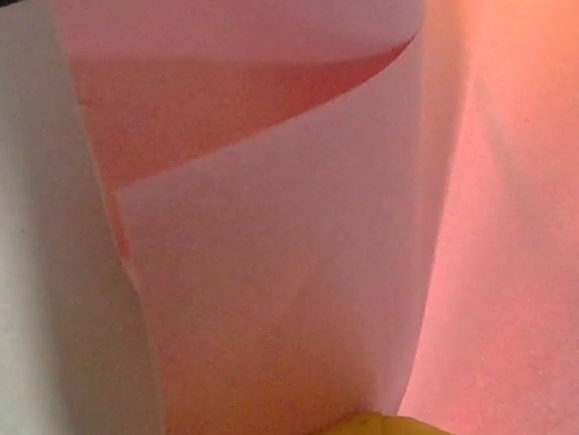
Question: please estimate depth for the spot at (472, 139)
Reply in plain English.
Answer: Maybe 100 millimetres.

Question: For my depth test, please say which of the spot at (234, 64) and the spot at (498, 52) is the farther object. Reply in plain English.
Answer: The more distant is the spot at (498, 52).

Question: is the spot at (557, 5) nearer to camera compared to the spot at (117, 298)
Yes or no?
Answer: no

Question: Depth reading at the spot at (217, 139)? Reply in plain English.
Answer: 77 millimetres, roughly.

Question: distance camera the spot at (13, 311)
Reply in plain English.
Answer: About 70 millimetres.

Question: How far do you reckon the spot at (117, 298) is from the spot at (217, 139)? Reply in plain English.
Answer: Looks like 22 millimetres.

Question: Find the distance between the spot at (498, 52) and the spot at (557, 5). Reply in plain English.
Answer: Just about 18 millimetres.

